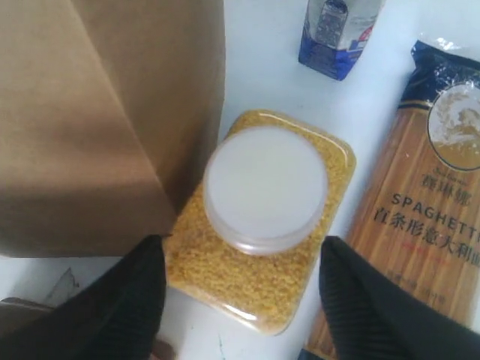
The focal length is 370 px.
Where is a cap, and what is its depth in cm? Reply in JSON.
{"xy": [266, 188], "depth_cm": 11.7}
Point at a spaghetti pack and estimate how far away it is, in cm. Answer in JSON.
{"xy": [427, 211], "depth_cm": 23.7}
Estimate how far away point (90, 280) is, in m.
0.250
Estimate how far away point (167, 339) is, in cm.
24.0
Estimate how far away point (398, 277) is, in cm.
22.3
